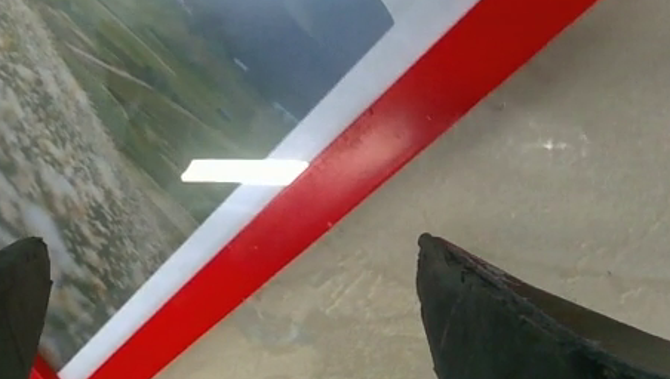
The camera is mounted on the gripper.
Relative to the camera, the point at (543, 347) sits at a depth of 9.4 centimetres.
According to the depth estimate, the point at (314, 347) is 26.8 centimetres from the camera.
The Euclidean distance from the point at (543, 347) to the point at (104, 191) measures 21.9 centimetres.
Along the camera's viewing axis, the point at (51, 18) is 24.3 centimetres out.
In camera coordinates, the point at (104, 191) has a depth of 27.0 centimetres.
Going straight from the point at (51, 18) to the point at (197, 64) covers 7.2 centimetres.
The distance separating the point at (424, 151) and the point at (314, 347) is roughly 10.0 centimetres.
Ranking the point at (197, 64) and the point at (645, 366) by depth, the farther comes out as the point at (197, 64).
